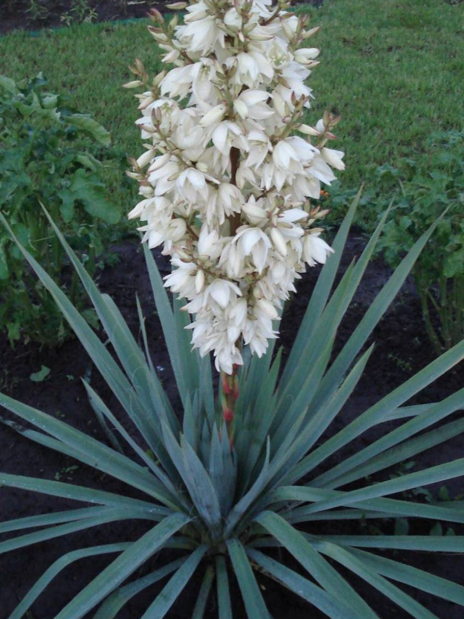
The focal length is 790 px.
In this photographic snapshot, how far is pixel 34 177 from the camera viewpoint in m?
2.97

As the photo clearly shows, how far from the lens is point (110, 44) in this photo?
5.56 meters

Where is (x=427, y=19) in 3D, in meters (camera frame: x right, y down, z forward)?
(1.49, -2.21, 5.89)

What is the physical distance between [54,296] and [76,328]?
107 millimetres

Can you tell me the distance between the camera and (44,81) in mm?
2756

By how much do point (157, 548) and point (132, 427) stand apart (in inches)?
37.5

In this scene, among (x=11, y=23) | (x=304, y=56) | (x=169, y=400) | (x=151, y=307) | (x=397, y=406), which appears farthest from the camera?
(x=11, y=23)

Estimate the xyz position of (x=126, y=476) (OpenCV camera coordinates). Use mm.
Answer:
(-275, 435, 2079)

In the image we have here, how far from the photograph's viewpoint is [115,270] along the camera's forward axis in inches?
133

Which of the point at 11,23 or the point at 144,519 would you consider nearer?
the point at 144,519

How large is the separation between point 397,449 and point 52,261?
1.61 meters

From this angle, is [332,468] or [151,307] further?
[151,307]

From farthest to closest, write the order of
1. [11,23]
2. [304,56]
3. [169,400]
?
[11,23] > [169,400] > [304,56]

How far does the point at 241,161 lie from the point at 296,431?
73 cm

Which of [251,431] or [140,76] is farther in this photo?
[251,431]

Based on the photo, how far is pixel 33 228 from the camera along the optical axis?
272cm

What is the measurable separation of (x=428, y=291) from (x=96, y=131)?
1322 mm

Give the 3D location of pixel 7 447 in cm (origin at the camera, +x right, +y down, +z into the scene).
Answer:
(-74, 45, 263)

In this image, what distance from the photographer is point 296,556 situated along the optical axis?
1.64 meters

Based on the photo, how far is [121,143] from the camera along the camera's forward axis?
4.26 m

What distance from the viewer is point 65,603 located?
7.17 feet

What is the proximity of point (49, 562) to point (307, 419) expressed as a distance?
2.78 ft

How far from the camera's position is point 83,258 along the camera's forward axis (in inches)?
130
